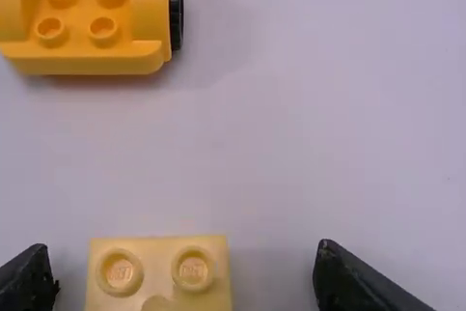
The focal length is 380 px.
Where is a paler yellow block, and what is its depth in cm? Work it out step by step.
Pixel: (158, 291)
Endpoints: (87, 294), (230, 294)
Apparent size = 230 - 87 = 143 px
Actual size ~ 3.0 cm
Depth = focal length * actual size / apparent size = 380 * 3.0 / 143 = 8.0 cm
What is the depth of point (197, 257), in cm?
8.2
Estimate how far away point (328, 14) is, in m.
0.140
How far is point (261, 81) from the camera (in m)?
0.127
